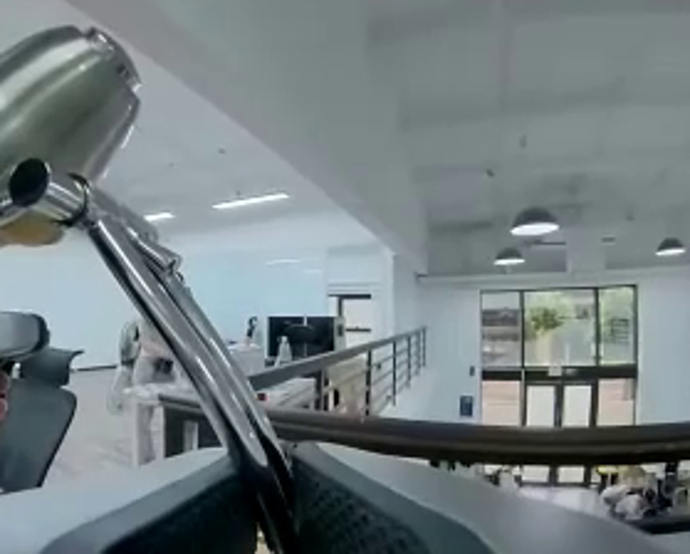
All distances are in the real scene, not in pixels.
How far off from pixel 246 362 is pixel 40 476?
1523 mm

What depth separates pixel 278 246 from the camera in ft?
19.64

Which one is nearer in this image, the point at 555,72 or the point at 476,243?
the point at 555,72

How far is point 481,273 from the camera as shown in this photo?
7.64 meters

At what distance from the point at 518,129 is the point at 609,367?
18.733 feet

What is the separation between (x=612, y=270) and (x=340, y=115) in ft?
23.18

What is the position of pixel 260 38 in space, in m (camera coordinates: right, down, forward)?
(-0.348, -1.072, 1.471)

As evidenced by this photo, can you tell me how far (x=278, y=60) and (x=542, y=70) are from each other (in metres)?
3.17

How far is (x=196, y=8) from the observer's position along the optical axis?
105.5 centimetres

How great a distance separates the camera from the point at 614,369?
7.16m

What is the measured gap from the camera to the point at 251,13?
4.544ft

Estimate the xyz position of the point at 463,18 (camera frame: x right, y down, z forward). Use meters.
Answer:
(1.082, -2.199, 2.831)

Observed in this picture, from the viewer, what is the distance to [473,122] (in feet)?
14.72

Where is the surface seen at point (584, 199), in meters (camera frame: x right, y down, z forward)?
(4.428, -1.393, 6.372)

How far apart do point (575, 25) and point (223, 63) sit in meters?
3.28

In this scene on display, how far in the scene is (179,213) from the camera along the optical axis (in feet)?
20.60

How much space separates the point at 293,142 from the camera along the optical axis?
6.265ft

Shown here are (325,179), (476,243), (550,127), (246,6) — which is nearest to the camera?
(246,6)

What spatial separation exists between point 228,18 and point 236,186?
5.01 meters

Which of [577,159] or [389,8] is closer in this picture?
[389,8]

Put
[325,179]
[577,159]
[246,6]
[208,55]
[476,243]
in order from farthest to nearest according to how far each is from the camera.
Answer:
[476,243] > [577,159] > [325,179] > [246,6] > [208,55]

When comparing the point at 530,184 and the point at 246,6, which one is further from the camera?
the point at 530,184

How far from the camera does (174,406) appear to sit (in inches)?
41.57
